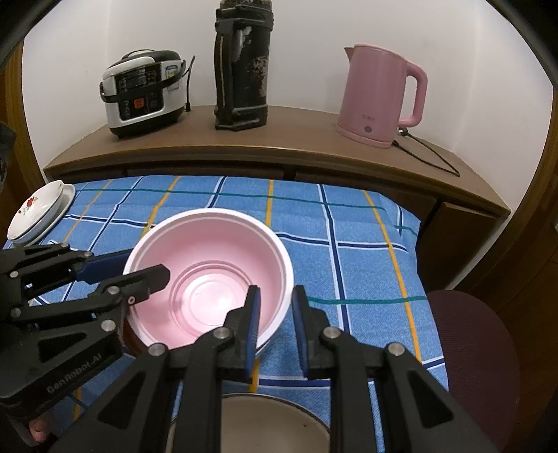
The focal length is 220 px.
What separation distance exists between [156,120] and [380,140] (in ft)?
1.65

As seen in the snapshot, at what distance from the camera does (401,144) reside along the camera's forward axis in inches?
17.99

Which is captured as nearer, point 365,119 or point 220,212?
point 220,212

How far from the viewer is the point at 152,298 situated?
0.462 feet

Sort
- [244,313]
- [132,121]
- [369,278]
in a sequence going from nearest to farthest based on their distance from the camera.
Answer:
[244,313], [369,278], [132,121]

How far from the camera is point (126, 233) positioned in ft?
0.78

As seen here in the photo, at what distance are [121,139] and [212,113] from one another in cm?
25.7

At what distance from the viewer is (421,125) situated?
571 millimetres

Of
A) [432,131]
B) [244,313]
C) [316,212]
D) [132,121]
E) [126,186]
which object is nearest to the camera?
[244,313]

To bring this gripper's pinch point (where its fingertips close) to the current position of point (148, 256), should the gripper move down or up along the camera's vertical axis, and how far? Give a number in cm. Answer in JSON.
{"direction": "up", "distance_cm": 2.3}

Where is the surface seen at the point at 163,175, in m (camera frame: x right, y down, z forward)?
(-0.200, -0.117, 0.343)

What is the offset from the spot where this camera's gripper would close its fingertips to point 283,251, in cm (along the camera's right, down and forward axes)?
(0.6, -2.8, 1.8)

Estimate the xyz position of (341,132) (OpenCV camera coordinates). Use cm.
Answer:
(15.7, -24.1, 42.6)

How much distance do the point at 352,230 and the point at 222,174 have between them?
0.787 feet

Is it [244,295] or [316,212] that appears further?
[316,212]

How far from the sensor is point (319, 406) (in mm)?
126

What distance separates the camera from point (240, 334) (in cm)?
8.0

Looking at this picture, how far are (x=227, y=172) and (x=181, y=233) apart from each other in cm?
22.6

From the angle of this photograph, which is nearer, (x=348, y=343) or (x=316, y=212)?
(x=348, y=343)

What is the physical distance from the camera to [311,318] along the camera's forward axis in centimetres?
9.1

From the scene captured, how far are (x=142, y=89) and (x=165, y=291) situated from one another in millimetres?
433

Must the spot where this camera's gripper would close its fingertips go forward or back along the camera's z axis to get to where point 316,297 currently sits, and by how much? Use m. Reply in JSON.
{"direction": "forward", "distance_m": 0.070}

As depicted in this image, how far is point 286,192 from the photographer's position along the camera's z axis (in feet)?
1.04

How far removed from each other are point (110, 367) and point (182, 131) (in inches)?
17.57

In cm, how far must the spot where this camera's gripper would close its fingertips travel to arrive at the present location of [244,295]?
5.2

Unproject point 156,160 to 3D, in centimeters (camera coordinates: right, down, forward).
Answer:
(-22.2, -15.0, 34.5)

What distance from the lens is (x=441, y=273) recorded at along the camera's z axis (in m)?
0.53
